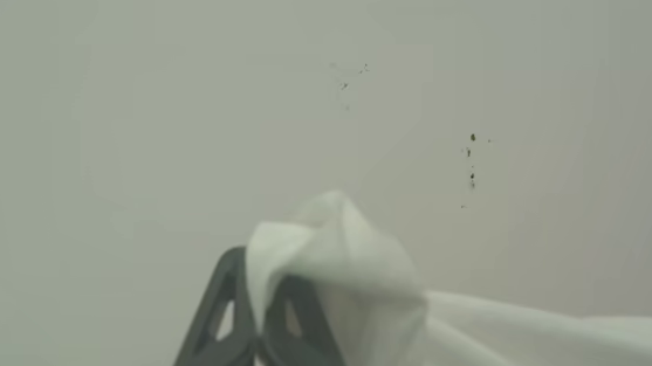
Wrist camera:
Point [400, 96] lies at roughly 16.2in from the camera.
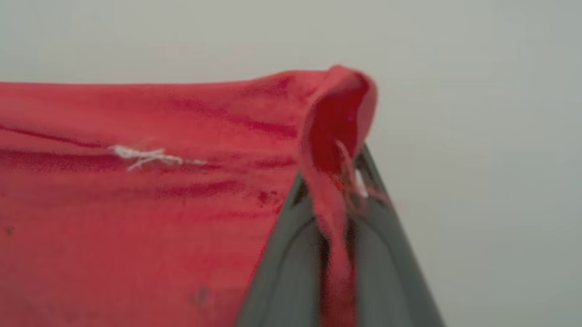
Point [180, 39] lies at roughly 14.2in from the camera.
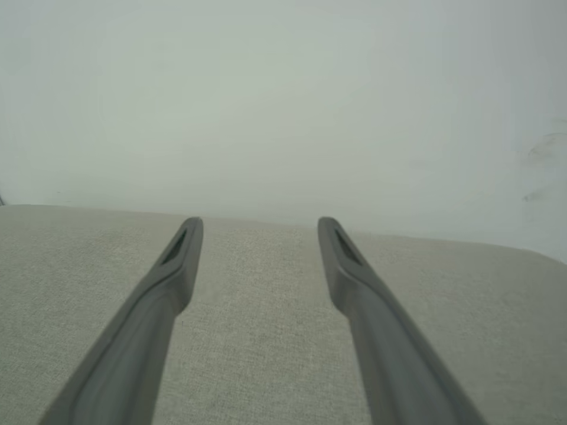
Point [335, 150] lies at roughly 23.5in from the camera.
